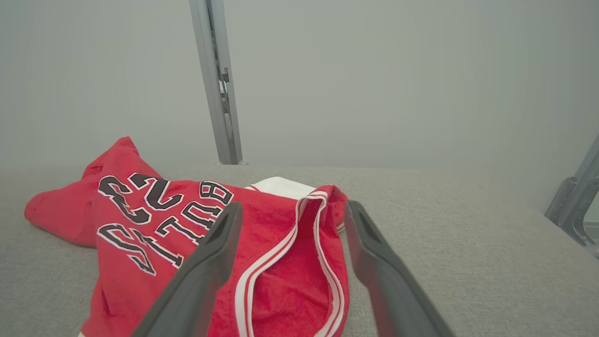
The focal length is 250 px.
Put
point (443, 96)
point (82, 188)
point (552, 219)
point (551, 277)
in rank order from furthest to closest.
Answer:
point (552, 219), point (443, 96), point (82, 188), point (551, 277)

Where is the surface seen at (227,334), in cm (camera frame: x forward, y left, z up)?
(15.9, 4.9, -11.1)

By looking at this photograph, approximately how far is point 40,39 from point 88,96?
0.569 ft

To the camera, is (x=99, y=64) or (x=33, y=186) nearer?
(x=33, y=186)

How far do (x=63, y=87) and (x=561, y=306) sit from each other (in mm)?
1071

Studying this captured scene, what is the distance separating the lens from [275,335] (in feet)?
0.555

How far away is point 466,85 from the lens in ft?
2.061

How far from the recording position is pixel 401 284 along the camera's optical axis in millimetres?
65

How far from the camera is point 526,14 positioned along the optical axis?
0.554 meters

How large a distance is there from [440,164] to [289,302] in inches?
26.75

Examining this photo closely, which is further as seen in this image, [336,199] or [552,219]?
[552,219]

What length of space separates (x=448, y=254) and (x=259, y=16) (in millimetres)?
605

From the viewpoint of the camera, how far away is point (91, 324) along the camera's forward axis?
0.148 metres

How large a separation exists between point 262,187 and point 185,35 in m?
0.520

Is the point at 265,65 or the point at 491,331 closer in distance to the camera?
the point at 491,331

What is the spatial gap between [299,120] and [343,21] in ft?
0.807

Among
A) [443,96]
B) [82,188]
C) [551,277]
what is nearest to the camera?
[551,277]

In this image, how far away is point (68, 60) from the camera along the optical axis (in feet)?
2.137

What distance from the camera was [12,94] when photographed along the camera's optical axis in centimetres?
70.0

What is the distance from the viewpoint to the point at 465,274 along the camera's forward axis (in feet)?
0.761

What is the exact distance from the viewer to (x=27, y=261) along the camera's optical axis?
227mm

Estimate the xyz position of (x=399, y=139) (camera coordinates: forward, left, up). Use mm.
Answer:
(700, -268, 77)

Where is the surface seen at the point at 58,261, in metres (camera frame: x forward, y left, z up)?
(0.228, 0.240, -0.091)
